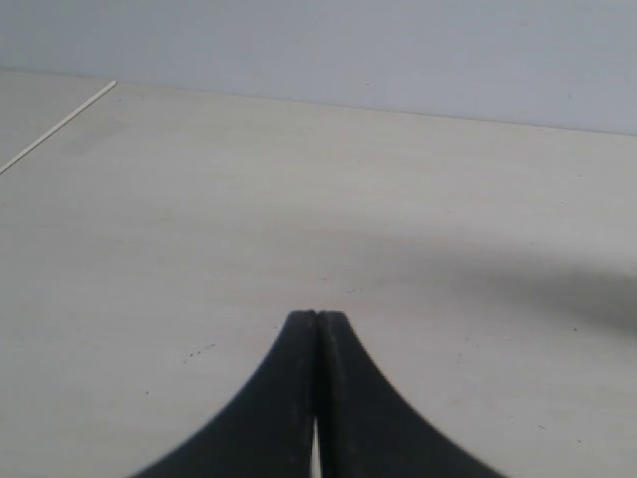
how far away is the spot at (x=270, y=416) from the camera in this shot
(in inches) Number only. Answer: 2.9
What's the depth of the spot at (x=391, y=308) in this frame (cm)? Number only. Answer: 36.7
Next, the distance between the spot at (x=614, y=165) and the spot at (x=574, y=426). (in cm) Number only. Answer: 37.7
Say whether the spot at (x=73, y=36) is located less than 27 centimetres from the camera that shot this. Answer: no
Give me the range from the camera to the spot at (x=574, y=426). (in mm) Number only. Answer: 301
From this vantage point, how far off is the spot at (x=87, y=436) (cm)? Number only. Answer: 27.9
